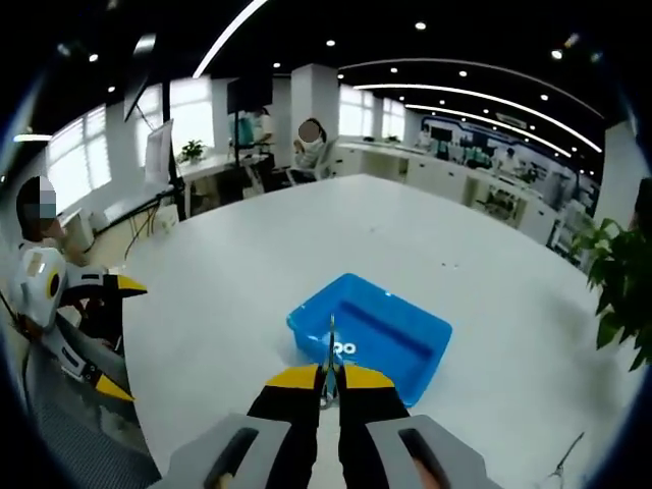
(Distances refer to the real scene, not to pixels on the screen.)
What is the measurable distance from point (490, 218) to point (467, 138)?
15.901 feet

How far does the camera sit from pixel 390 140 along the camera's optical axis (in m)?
4.838

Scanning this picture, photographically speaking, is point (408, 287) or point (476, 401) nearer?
point (476, 401)

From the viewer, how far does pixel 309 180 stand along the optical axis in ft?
6.871

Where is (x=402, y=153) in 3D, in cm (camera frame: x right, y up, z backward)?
(107.3, 155.1, -270.1)

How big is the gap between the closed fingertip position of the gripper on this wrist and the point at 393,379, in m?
0.136

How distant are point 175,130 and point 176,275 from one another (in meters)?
4.152

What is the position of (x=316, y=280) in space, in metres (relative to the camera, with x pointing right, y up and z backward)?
(-0.021, -0.034, -0.364)

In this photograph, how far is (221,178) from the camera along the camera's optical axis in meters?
2.208

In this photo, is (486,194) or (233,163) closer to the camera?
(233,163)

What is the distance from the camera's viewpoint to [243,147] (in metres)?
1.500

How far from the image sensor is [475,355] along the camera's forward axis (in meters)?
0.230

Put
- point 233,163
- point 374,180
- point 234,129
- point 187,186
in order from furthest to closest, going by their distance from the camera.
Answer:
point 233,163 → point 187,186 → point 234,129 → point 374,180

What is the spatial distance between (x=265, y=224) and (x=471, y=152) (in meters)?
5.385

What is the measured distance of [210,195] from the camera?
231.9 cm

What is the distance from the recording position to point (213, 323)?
274mm

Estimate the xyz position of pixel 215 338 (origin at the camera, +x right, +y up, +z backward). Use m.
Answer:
(-0.154, -0.106, -0.253)

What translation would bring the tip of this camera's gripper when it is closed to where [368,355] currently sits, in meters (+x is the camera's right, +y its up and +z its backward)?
(0.045, -0.054, -0.118)

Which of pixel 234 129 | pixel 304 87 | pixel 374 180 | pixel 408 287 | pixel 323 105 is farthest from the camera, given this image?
pixel 323 105

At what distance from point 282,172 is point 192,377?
2235 millimetres

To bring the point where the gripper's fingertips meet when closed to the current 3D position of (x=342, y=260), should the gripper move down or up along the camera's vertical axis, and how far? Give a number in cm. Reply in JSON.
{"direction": "up", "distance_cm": 6.3}

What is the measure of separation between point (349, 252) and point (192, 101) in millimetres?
4481

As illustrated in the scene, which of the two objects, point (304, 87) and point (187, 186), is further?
point (304, 87)

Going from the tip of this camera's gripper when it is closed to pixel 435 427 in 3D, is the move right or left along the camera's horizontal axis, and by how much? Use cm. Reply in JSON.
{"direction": "right", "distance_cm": 3.0}

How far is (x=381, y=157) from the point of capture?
309.0cm

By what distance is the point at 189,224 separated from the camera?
0.559 metres

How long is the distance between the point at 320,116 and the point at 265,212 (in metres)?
3.813
